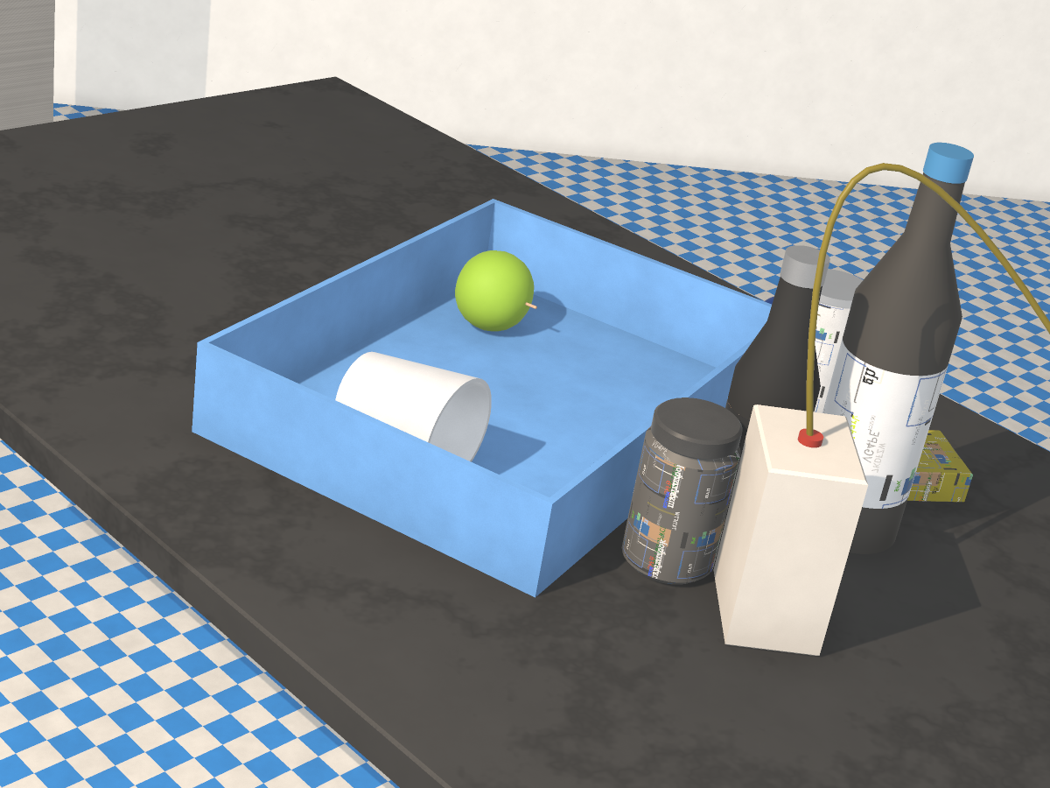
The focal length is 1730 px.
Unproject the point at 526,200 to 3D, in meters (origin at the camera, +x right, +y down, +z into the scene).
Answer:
(0.001, -0.196, 1.757)

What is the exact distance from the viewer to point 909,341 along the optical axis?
3.870 ft

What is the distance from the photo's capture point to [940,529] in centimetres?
131.2

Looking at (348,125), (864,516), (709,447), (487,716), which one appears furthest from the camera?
(348,125)

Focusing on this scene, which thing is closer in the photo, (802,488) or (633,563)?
(802,488)

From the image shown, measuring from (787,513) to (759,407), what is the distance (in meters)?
0.086

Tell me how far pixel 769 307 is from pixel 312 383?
0.385 metres

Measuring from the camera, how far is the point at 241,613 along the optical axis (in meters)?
1.098

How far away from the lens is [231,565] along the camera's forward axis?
3.736ft

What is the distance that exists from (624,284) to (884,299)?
1.190ft

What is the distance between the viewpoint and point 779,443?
1105mm

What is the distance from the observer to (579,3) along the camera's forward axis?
392.3cm

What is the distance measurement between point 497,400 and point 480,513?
9.26 inches

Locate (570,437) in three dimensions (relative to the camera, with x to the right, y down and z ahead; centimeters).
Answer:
(3.6, 3.4, 134.5)

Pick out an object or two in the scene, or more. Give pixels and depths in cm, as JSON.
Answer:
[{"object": "jar", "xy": [682, 490], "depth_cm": 115.1}]

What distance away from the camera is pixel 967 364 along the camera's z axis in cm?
341.4

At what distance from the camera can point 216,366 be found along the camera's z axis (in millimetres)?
1239
